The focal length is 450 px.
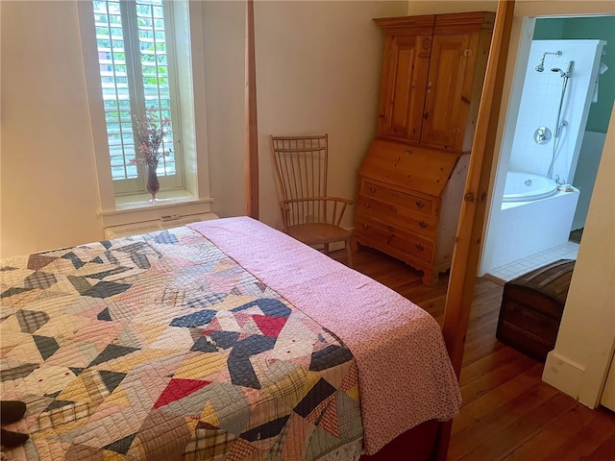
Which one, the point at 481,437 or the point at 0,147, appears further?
the point at 0,147

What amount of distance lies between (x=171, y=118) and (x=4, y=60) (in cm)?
97

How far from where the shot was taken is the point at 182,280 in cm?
173

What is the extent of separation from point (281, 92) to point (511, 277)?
7.27 feet

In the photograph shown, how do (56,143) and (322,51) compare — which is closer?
(56,143)

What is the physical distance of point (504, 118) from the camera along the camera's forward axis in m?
3.06

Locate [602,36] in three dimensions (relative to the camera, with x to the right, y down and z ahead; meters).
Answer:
(2.66, -1.74, 4.09)

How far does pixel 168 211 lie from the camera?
9.79 feet

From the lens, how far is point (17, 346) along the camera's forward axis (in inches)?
51.9

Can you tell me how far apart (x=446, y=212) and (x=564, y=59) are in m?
2.15

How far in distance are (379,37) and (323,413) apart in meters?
3.15

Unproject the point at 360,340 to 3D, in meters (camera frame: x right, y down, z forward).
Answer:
(0.16, 0.34, 1.39)

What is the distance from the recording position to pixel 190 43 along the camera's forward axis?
2768mm

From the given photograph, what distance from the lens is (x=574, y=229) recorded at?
14.5 ft

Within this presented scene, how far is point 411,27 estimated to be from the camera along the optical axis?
3268mm

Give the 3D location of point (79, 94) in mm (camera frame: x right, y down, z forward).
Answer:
(-1277, -761, 2545)

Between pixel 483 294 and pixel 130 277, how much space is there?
246 cm

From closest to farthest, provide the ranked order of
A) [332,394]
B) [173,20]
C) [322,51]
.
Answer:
[332,394], [173,20], [322,51]

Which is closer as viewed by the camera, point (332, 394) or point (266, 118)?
point (332, 394)

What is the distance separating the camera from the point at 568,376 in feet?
7.28

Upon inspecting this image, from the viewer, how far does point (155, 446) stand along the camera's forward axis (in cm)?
103

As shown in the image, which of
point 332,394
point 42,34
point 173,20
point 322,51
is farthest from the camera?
point 322,51

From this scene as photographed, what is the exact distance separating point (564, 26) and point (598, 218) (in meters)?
3.19
